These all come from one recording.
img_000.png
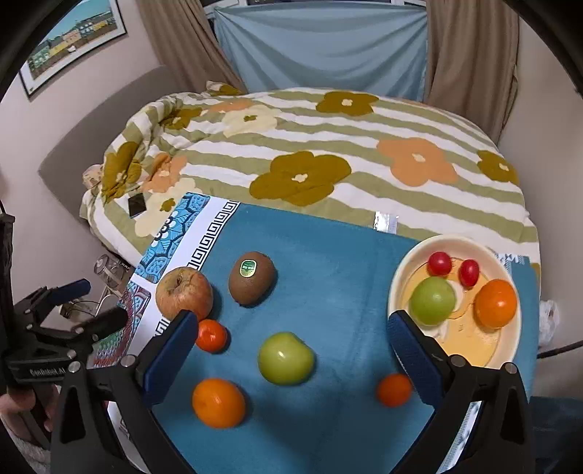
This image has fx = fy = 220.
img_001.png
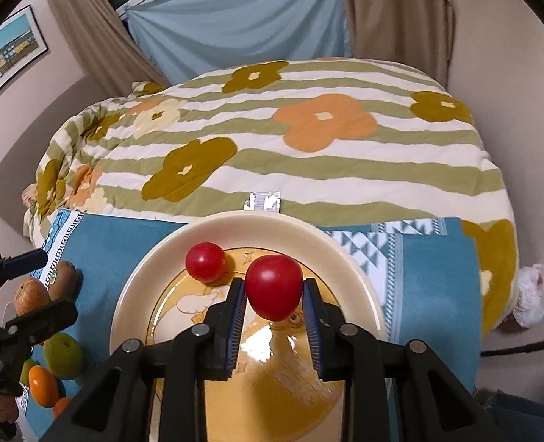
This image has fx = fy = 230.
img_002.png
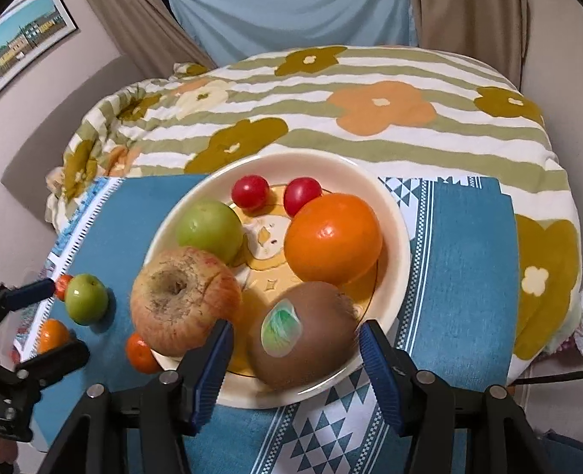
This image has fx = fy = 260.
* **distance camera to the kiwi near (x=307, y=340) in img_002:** 115 mm
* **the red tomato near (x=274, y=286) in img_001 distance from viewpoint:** 106 mm
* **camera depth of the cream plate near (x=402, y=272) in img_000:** 226 mm
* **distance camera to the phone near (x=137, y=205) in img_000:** 714 mm
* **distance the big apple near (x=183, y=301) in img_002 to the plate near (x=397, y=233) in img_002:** 129 mm
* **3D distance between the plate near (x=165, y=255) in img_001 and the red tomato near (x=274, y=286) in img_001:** 118 mm
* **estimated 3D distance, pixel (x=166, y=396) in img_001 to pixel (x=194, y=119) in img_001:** 889 mm
